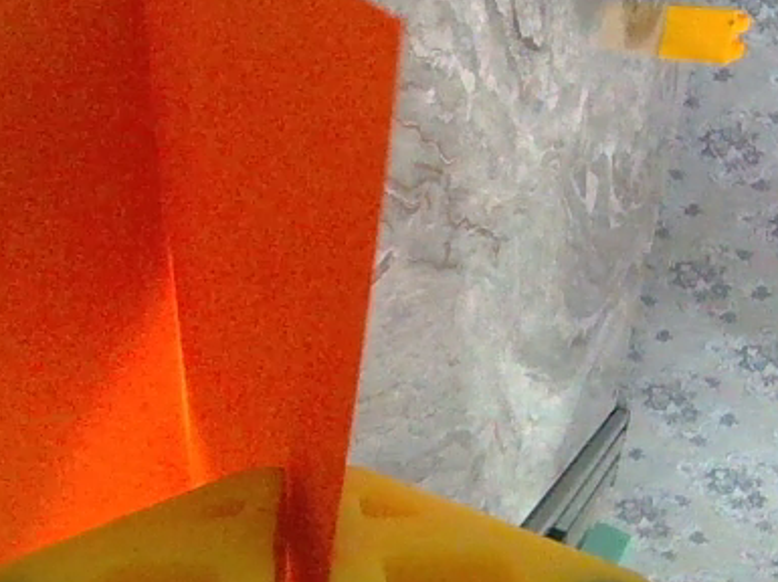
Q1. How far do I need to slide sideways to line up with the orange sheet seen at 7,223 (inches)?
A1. 1.7in to the left

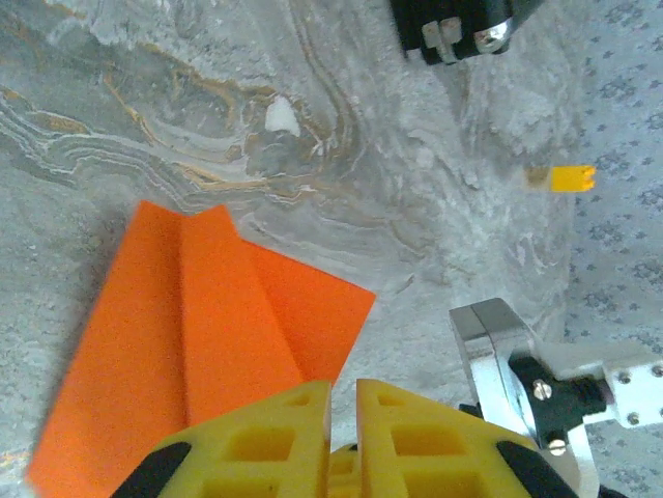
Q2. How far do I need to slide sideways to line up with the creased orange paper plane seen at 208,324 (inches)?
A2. 1.8in to the left

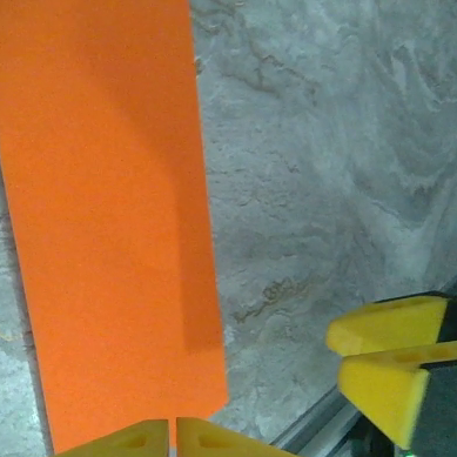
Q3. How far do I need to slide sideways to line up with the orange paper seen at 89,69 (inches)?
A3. 1.1in to the left

